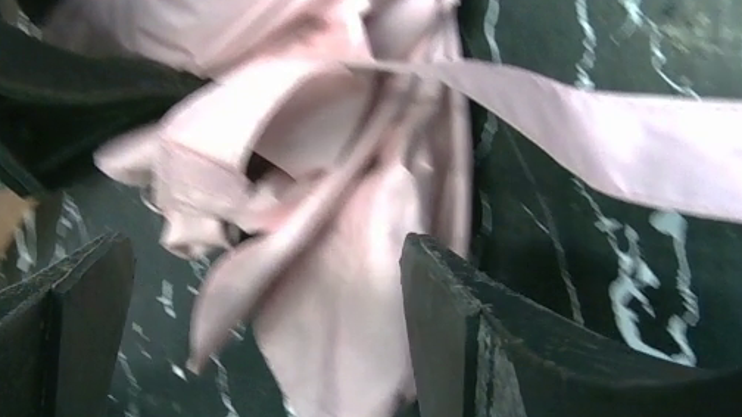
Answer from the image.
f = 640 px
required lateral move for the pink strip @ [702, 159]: right
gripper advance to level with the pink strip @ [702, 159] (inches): 0.8
